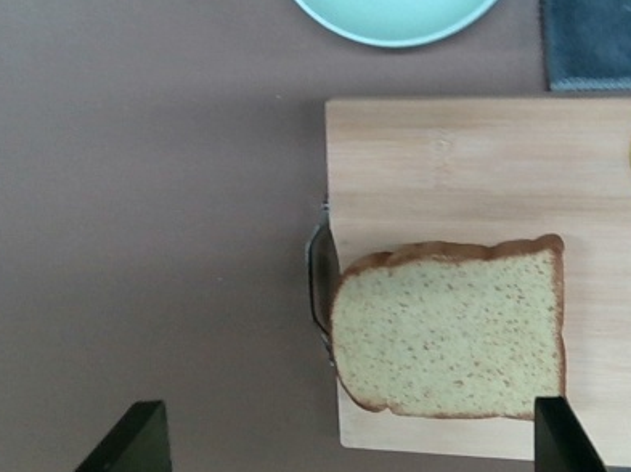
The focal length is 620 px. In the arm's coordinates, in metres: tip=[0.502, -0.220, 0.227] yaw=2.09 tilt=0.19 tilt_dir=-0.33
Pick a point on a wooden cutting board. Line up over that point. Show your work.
Wooden cutting board: pixel (484, 170)
Spot straight below the gripper: (423, 193)
Error right in the image ≈ 0.035 m
Error up in the image ≈ 0.016 m
Image right, in the arm's axes = (cos(yaw), sin(yaw)) = (cos(2.09), sin(2.09)) = (-0.496, 0.868)
Image up, in the arm's axes = (-sin(yaw), cos(yaw)) = (-0.868, -0.496)
Move = error right × image right + error up × image up = 0.035 × (-0.496, 0.868) + 0.016 × (-0.868, -0.496) = (-0.031, 0.022) m
New position = tip + move = (0.502, -0.220) + (-0.031, 0.022) = (0.471, -0.198) m
Distance to move = √((-0.031)² + 0.022²) = 0.038 m
Lined up to begin with (within 0.02 m)? 0.038 ≥ 0.02, so no
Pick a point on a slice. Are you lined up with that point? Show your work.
Slice: pixel (445, 326)
Spot straight below the gripper: (423, 193)
Error right in the image ≈ 0.015 m
Error up in the image ≈ -0.079 m
Image right, in the arm's axes = (cos(yaw), sin(yaw)) = (cos(2.09), sin(2.09)) = (-0.496, 0.868)
Image up, in the arm's axes = (-sin(yaw), cos(yaw)) = (-0.868, -0.496)
Move = error right × image right + error up × image up = 0.015 × (-0.496, 0.868) + (-0.079) × (-0.868, -0.496) = (0.061, 0.052) m
New position = tip + move = (0.502, -0.220) + (0.061, 0.052) = (0.563, -0.168) m
Distance to move = √(0.061² + 0.052²) = 0.080 m
Lined up (within 0.02 m)? 0.080 ≥ 0.02, so no
